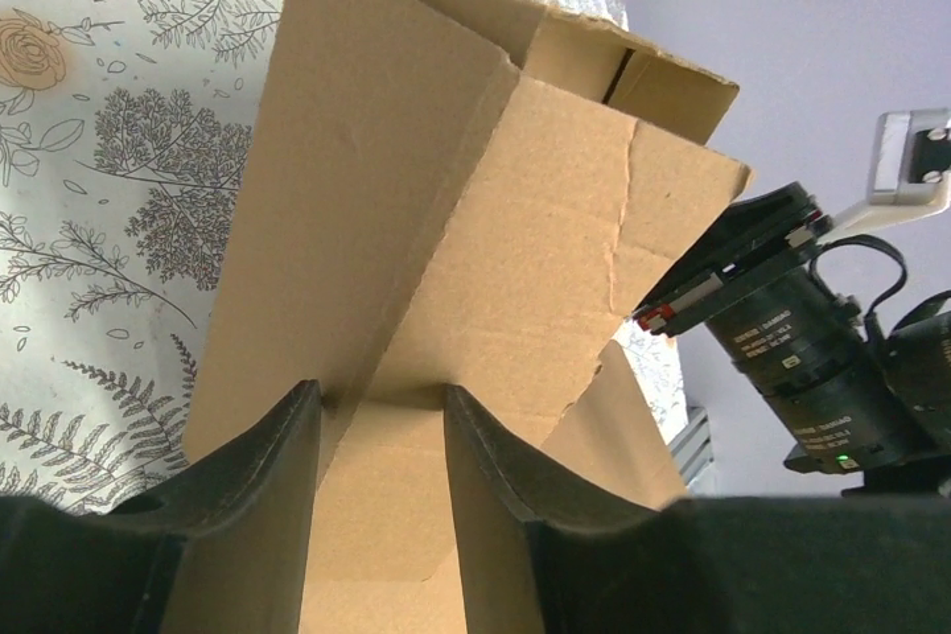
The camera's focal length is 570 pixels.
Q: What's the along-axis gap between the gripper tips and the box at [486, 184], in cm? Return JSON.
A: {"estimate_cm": 0.9}
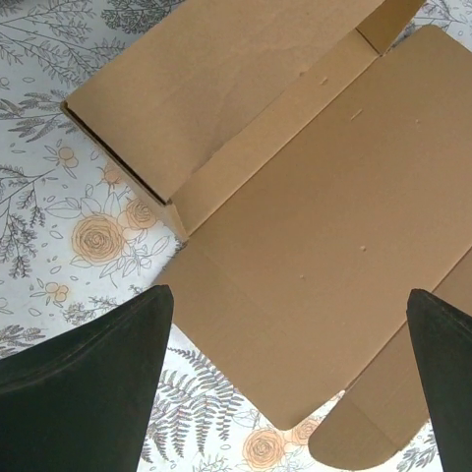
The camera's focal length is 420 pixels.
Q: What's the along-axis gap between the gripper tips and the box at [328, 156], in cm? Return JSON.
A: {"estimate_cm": 21.8}
